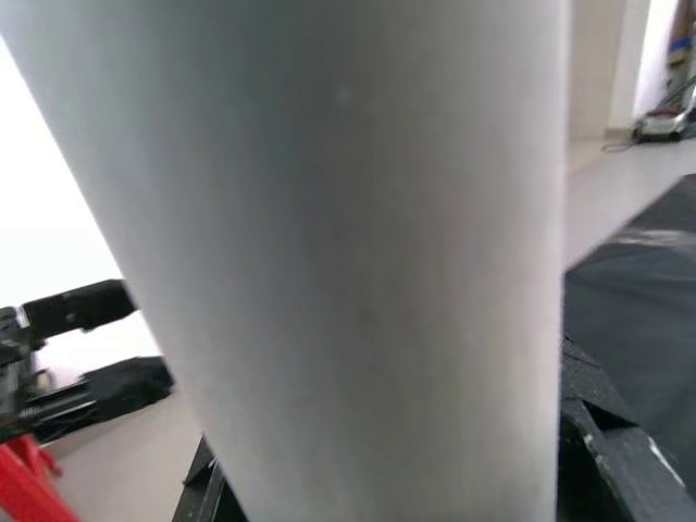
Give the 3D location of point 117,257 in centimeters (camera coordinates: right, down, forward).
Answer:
(-2.7, 0.0, 5.4)

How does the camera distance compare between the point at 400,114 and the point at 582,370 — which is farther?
the point at 582,370

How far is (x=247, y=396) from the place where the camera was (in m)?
0.053

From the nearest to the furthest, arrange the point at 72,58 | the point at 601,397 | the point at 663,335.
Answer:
the point at 72,58 < the point at 601,397 < the point at 663,335

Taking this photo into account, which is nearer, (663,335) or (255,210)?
(255,210)

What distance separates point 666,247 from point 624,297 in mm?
119

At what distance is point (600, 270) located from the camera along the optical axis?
45.4 cm

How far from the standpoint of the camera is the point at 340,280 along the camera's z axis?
0.050m

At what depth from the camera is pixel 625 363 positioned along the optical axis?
0.338m

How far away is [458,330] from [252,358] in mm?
24

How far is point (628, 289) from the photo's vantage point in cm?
41.8

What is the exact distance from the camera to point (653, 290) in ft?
1.349

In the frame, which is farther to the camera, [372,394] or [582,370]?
[582,370]

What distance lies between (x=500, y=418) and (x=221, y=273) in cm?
3.8

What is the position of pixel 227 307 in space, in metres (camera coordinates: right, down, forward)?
(-0.013, 0.006, 0.051)

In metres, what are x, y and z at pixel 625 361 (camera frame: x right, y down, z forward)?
(0.214, 0.079, 0.340)

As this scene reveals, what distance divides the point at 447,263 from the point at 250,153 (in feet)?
0.081

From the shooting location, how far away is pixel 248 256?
0.162 ft

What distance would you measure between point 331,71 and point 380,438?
41 mm

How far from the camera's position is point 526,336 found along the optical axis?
0.053 meters

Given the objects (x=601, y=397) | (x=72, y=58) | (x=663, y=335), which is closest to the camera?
(x=72, y=58)

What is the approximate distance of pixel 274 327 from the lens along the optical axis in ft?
0.166
